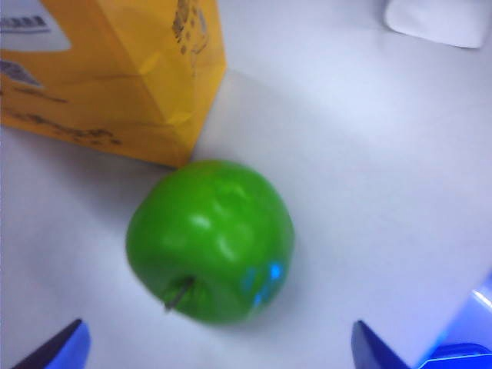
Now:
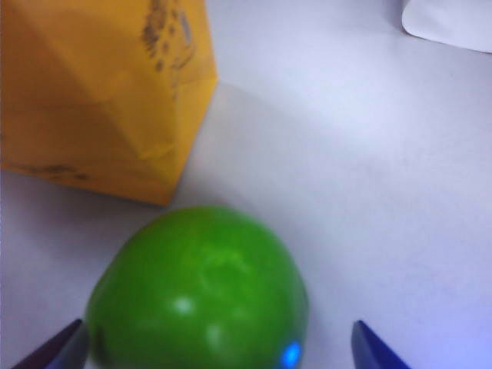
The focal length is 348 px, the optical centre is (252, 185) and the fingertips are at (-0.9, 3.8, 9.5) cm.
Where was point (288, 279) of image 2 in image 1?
[278, 211]
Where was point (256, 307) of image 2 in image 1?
[252, 224]
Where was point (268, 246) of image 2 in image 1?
[264, 186]
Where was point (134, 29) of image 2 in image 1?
[167, 21]
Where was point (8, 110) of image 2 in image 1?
[62, 82]
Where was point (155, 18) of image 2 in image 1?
[181, 13]
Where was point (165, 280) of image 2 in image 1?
[187, 203]
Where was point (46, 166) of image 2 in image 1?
[90, 130]
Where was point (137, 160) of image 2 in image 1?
[162, 125]
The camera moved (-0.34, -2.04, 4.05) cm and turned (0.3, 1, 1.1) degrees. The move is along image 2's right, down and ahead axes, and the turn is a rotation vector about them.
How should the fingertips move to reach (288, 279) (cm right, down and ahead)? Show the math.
Same point in image 1: (278, 211)
Lens distortion: small
With the camera's turn undone = (278, 211) rotated by (-0.3, -1, -1.1) degrees = (272, 212)
Parallax in y = 212 − 279 = -67 px
Pixels from centre = 212 − 185 = 27 px
Depth = (focal length × move down − pixels from centre × move ahead) ÷ parallax = (348 × (-2.04) − 27 × 4.05) ÷ (-67) = (-709.92 − 109.35) ÷ (-67) = -819.27 ÷ (-67) = 12.2 cm
Right of the camera = (x − centre x) × depth ÷ focal length = (288 − 252) × 12.2 ÷ 348 = 1.3 cm
Down from the camera = (y − centre y) × depth ÷ focal length = (279 − 185) × 12.2 ÷ 348 = 3.3 cm
Offset = (right, down, depth) − fingertips = (1.3, 3.3, 12.2) − (-0.9, 3.8, 9.5) = (2.2, -0.5, 2.7) cm
Between the fingers? no
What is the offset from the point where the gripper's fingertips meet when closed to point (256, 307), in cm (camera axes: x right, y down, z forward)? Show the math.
Same point in image 1: (252, 224)
Lens distortion: small
With the camera's turn undone = (252, 224) rotated by (-0.3, -1, -1.1) degrees = (247, 226)
Parallax in y = 226 − 307 = -81 px
Pixels from centre = 226 − 185 = 41 px
Depth = (focal length × move down − pixels from centre × move ahead) ÷ parallax = (348 × (-2.04) − 41 × 4.05) ÷ (-81) = (-709.92 − 166.05) ÷ (-81) = -875.97 ÷ (-81) = 10.8 cm
Right of the camera = (x − centre x) × depth ÷ focal length = (256 − 252) × 10.8 ÷ 348 = 0.1 cm
Down from the camera = (y − centre y) × depth ÷ focal length = (307 − 185) × 10.8 ÷ 348 = 3.8 cm
Offset = (right, down, depth) − fingertips = (0.1, 3.8, 10.8) − (-0.9, 3.8, 9.5) = (1.0, 0.0, 1.3) cm
Between the fingers? maybe
